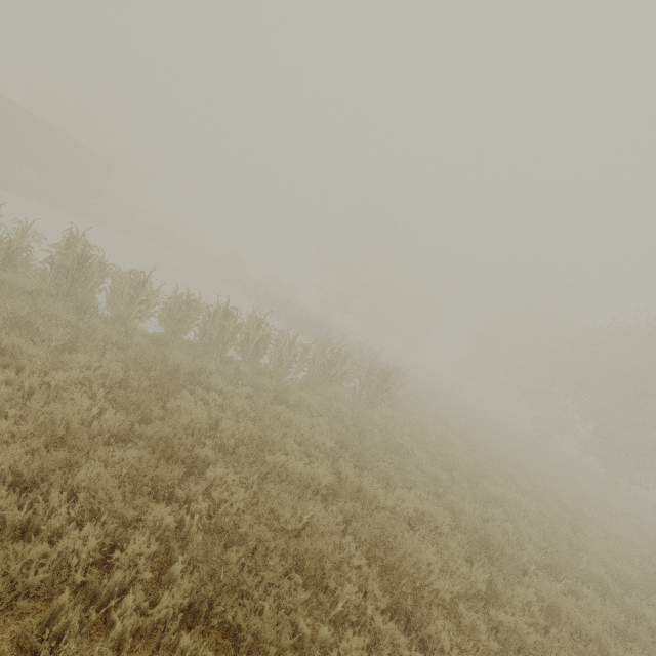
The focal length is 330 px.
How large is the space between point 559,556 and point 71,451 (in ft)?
28.8

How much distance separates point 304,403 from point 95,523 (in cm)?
575

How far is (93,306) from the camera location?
817 cm

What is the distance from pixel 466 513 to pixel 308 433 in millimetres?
3685

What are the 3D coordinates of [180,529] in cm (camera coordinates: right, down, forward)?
(-174, 239, 389)

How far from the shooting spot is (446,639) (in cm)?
339

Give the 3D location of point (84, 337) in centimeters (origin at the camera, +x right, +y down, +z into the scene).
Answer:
(-463, 19, 624)

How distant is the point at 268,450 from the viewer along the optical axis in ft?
19.7

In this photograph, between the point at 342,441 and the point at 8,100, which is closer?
the point at 342,441

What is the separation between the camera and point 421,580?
4047mm

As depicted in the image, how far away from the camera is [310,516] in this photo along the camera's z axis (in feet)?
15.3

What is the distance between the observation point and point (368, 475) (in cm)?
663

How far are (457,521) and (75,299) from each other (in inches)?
387

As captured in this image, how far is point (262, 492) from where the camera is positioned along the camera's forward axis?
4.43 meters

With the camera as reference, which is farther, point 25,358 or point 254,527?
point 25,358

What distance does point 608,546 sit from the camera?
9.16 metres

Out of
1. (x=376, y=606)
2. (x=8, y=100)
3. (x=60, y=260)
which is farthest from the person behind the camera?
(x=8, y=100)

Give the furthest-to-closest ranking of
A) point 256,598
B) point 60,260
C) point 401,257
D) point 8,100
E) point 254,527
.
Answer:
point 401,257 > point 8,100 > point 60,260 > point 254,527 > point 256,598

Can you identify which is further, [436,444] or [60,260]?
[436,444]
